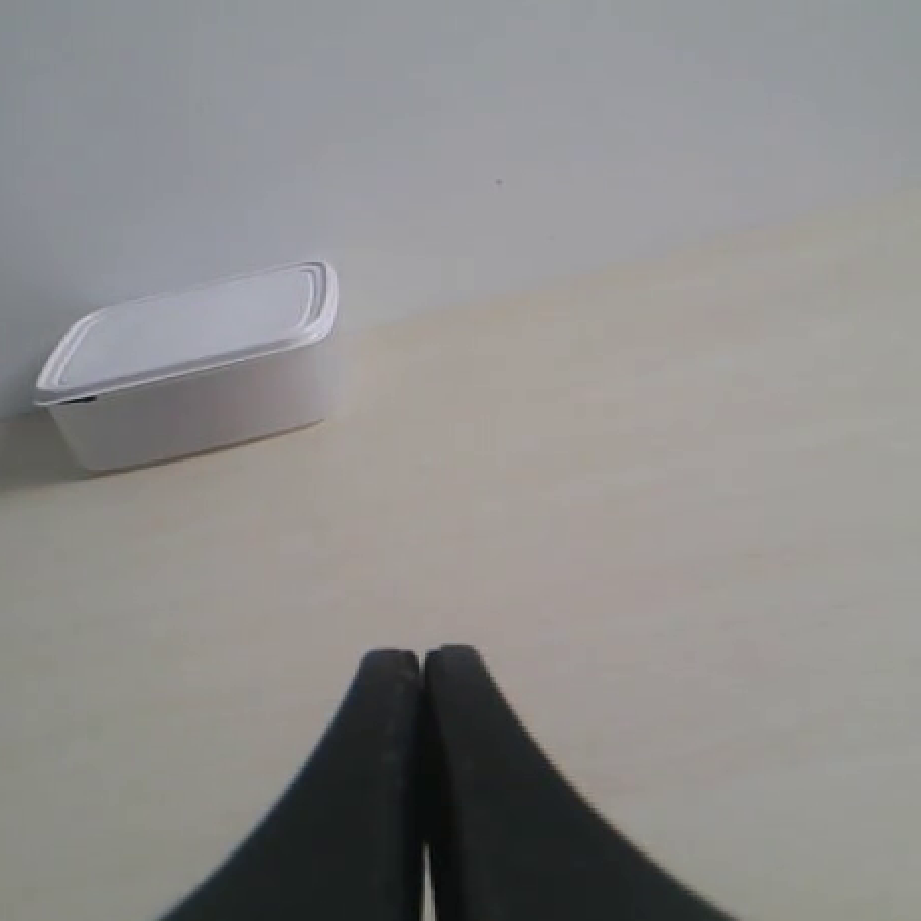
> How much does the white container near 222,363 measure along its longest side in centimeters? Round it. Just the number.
18
